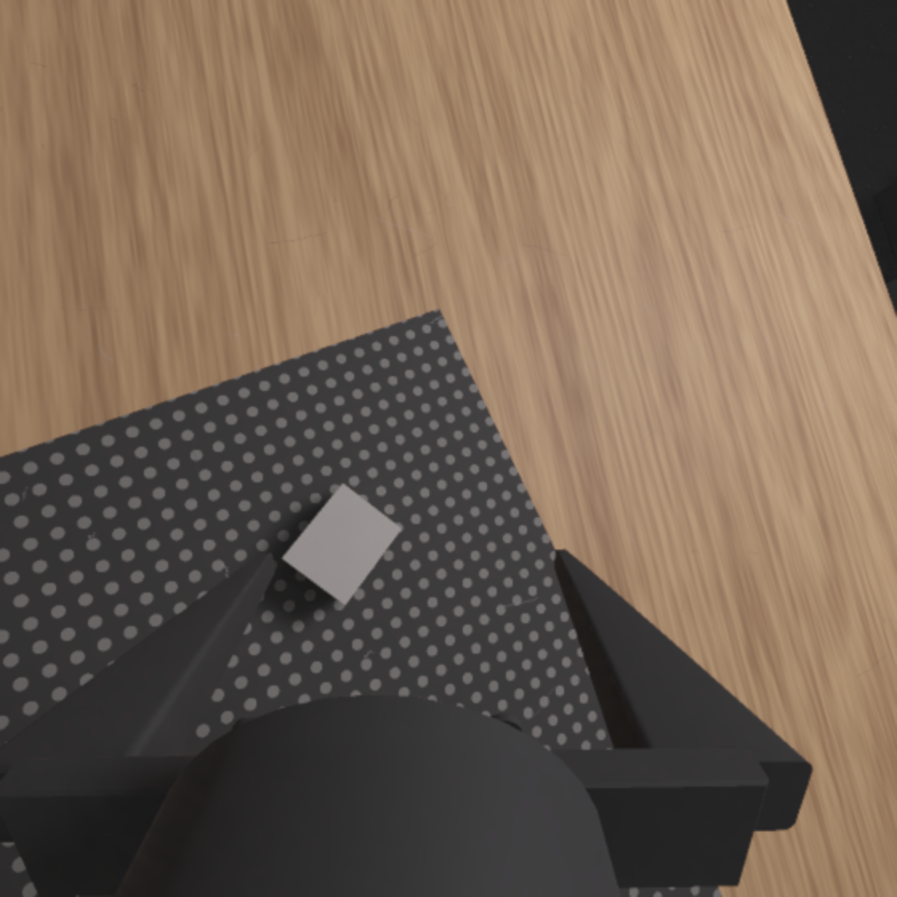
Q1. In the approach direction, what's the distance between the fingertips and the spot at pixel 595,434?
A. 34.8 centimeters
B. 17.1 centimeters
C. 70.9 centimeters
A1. B

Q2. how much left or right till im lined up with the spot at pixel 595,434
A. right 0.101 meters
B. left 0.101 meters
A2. A

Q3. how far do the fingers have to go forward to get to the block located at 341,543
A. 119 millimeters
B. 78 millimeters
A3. B

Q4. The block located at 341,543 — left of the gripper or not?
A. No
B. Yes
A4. B

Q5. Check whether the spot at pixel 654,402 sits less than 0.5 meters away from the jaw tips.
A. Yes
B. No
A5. A

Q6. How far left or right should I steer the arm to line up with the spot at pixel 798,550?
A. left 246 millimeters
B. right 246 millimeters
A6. B

